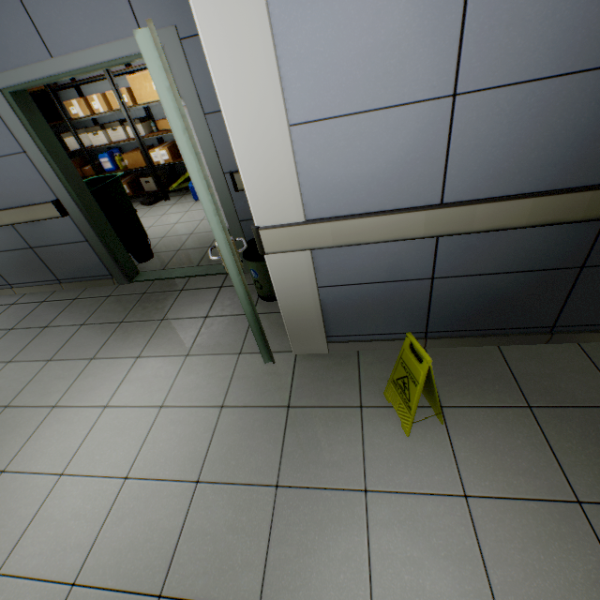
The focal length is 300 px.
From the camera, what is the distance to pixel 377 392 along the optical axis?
207 cm

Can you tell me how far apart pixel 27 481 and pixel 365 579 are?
224cm

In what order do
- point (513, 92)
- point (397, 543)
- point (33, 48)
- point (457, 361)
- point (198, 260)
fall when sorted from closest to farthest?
point (513, 92)
point (397, 543)
point (457, 361)
point (33, 48)
point (198, 260)

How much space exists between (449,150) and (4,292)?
5656 mm

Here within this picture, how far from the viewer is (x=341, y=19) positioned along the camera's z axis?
117cm

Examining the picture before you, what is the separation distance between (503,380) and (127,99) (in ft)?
22.3

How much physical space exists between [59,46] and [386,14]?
2670 millimetres

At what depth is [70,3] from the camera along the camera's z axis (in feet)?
7.13

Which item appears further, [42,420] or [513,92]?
[42,420]

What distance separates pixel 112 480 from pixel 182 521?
0.60m

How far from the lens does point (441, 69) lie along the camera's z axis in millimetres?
1237

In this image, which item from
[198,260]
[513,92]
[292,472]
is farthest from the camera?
[198,260]

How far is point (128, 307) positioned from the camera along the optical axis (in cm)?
344

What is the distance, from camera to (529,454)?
1.63 meters

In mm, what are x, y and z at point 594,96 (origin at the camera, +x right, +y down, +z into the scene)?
(1219, -843, 1240)

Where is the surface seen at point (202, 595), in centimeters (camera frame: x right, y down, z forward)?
(-46, 140, 142)

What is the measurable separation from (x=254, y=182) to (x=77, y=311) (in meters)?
3.22

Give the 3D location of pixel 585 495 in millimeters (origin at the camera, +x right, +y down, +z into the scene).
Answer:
(1384, 947, 1454)

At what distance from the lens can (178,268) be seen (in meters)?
3.90

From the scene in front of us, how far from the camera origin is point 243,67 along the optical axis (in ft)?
4.18

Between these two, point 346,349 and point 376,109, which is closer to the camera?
point 376,109

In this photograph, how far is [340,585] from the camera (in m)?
1.36

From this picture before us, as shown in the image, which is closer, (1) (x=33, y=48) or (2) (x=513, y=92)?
(2) (x=513, y=92)
